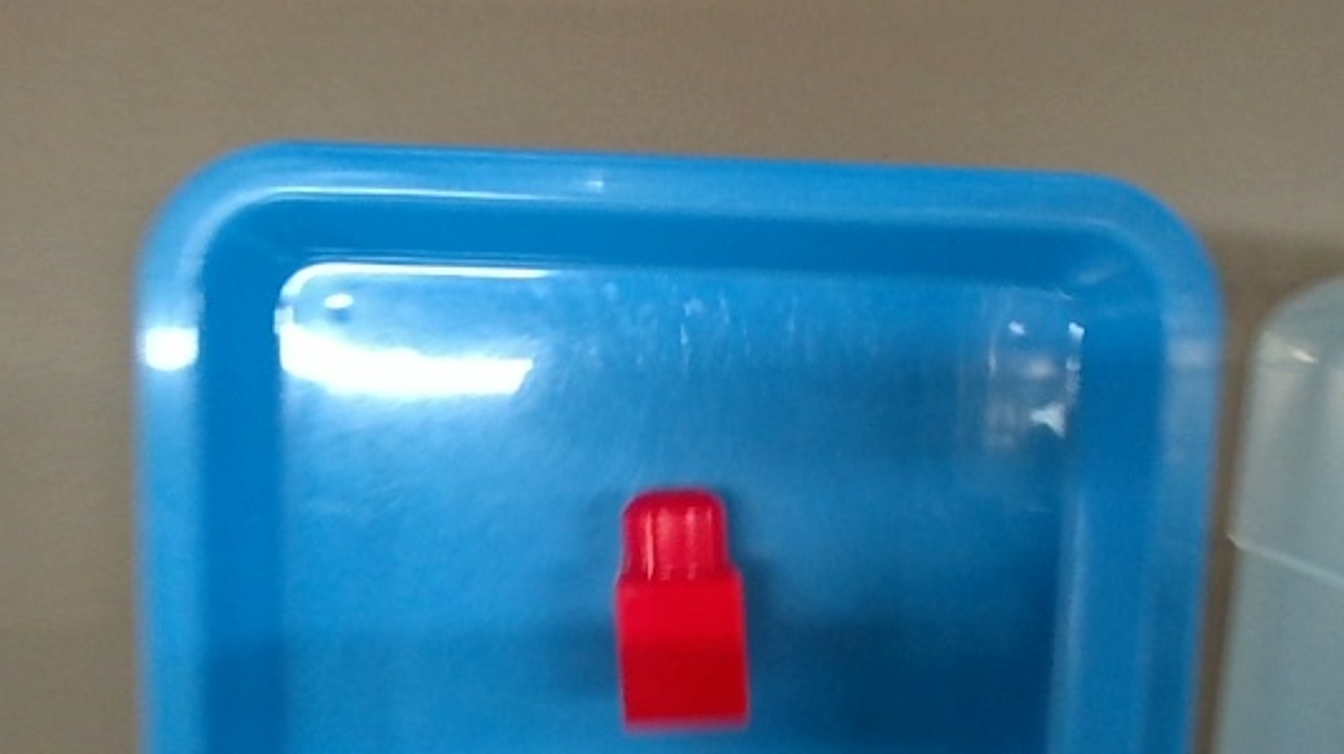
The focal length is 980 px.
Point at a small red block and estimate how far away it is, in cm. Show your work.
Location: (677, 596)
Edges: (674, 489), (685, 726)
Size in pixels = √((685 - 674)² + (726 - 489)²) = 237 px
Physical size ≈ 5.7 cm
Depth = focal length · physical size / size in pixels = 980 · 5.7 / 237 = 23.6 cm
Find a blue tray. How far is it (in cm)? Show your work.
Location: (419, 361)
Edges: (144, 598), (1193, 607)
Size in pixels = √((1193 - 144)² + (607 - 598)²) = 1049 px
Physical size ≈ 26.0 cm
Depth = focal length · physical size / size in pixels = 980 · 26.0 / 1049 = 24.3 cm
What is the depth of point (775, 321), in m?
0.261
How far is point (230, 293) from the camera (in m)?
0.235
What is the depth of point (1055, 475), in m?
0.269
